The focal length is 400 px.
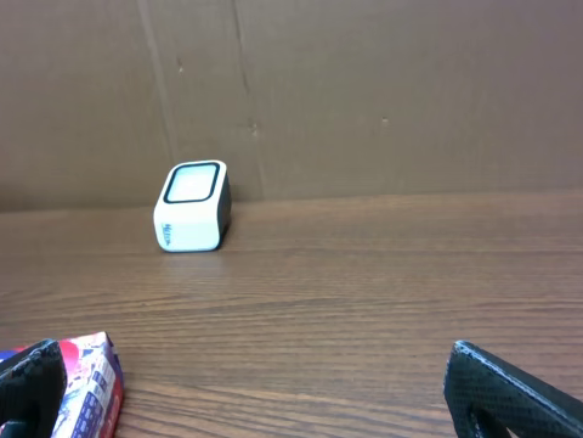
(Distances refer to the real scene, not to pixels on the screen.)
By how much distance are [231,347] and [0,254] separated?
46.7 centimetres

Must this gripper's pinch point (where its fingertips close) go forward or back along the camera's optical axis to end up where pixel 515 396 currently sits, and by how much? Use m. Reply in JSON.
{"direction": "back", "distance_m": 0.020}

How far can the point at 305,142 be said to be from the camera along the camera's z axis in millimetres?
607

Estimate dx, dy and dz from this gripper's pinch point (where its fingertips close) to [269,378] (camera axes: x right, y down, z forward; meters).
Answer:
(-0.009, 0.097, 0.229)

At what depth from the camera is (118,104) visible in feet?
2.045

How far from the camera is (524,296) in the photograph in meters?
0.388

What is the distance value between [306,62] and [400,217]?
0.823ft

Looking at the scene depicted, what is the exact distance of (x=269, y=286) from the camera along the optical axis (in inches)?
17.31

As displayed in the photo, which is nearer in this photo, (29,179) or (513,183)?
(513,183)

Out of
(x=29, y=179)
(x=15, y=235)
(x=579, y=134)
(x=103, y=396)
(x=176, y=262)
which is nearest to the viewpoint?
(x=103, y=396)

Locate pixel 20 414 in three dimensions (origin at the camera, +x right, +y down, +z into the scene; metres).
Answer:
(-0.055, 0.040, 0.074)

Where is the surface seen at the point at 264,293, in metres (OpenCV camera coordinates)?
(-0.031, 0.081, 0.428)

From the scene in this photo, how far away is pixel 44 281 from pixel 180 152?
285 millimetres

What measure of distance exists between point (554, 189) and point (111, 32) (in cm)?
68.4

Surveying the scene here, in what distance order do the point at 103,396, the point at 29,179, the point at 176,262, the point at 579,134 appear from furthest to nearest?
the point at 29,179, the point at 579,134, the point at 176,262, the point at 103,396

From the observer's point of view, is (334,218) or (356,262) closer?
(356,262)

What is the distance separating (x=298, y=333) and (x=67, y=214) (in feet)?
1.806

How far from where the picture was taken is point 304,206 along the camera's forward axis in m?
0.619

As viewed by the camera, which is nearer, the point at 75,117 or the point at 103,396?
the point at 103,396

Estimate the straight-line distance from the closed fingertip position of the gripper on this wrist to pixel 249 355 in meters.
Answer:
0.268

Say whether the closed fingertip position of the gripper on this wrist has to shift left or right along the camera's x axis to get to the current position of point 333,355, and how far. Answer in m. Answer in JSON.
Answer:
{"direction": "right", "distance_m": 0.044}

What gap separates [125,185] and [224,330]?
425 mm

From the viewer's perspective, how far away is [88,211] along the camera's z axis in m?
0.707

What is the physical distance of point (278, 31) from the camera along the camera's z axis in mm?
542

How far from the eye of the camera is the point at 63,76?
0.616 m

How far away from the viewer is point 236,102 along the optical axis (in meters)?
0.594

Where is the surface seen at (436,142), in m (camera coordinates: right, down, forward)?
(0.203, -0.107, 0.578)
